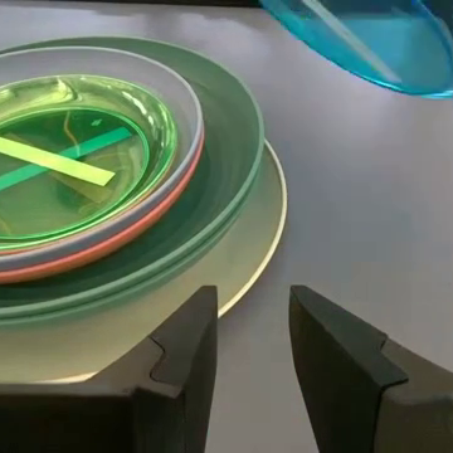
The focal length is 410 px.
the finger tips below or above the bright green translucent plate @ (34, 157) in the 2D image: below
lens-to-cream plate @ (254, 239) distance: 23.6 centimeters
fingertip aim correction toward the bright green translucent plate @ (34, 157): 11.8 centimeters to the left, 1.3 centimeters up
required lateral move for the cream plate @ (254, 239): right
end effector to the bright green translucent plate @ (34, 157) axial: 14.6 centimeters
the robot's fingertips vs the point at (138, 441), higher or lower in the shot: higher
